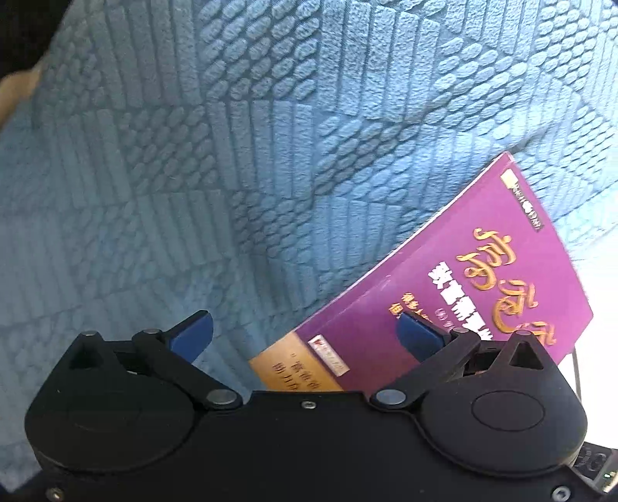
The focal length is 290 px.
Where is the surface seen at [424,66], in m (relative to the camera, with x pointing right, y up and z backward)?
(0.063, 0.095, -0.124)

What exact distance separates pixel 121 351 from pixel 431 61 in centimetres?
18.8

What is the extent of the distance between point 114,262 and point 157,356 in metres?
0.083

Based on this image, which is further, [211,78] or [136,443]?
[211,78]

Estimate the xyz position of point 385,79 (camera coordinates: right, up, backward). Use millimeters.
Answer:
(42, 88, -132)

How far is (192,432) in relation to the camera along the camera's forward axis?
0.155 ft

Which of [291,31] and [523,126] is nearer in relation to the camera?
[291,31]

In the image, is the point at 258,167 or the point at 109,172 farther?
the point at 258,167

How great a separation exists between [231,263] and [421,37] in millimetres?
179

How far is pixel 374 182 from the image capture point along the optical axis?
18.3 cm

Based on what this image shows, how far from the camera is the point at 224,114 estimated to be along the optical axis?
14.5 cm

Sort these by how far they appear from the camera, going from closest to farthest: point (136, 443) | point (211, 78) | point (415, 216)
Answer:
point (136, 443)
point (211, 78)
point (415, 216)

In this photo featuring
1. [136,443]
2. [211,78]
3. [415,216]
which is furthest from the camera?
[415,216]

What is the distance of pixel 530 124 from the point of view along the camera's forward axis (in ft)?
0.457

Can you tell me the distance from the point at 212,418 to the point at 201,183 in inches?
5.77

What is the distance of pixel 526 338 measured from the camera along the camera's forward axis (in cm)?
7.5

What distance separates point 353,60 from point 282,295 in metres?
0.168

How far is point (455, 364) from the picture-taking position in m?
0.070

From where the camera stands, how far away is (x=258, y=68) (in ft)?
0.420

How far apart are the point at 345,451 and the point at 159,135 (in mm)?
172

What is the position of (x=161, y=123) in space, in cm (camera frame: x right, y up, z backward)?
(-8.3, 6.9, -14.1)

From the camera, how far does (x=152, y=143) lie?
14.6cm

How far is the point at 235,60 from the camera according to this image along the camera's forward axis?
0.123 meters
